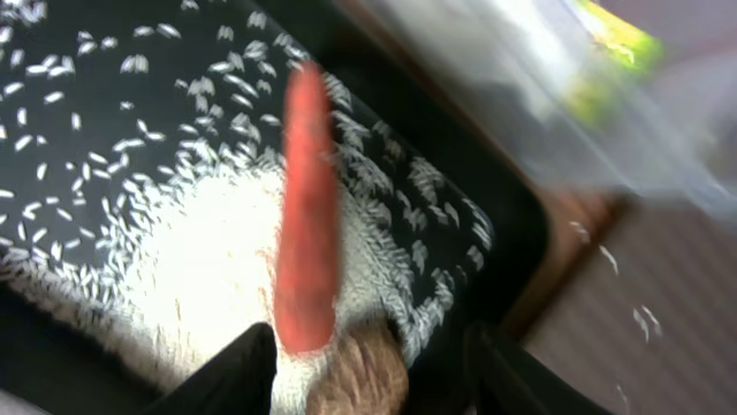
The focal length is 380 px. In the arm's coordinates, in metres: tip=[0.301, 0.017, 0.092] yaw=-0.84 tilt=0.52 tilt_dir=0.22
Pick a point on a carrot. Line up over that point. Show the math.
Carrot: at (305, 287)
Where the gripper would land: (324, 284)
Gap right in the image ≈ -0.008 m
Gap up in the image ≈ 0.000 m
Image right, in the arm's axes = (cos(yaw), sin(yaw)) = (cos(-0.84), sin(-0.84)) = (0.667, -0.745)
Image up, in the arm's axes = (-sin(yaw), cos(yaw)) = (0.745, 0.667)
Move = gap right · image right + gap up · image up = -0.008 · (0.667, -0.745) + 0.000 · (0.745, 0.667) = (-0.005, 0.006) m
New position = tip + move = (0.301, 0.017) + (-0.005, 0.006) = (0.296, 0.023) m
Distance to move = √((-0.005)² + 0.006²) = 0.008 m
Lined up to begin with (within 0.02 m)? 0.008 < 0.02, so yes
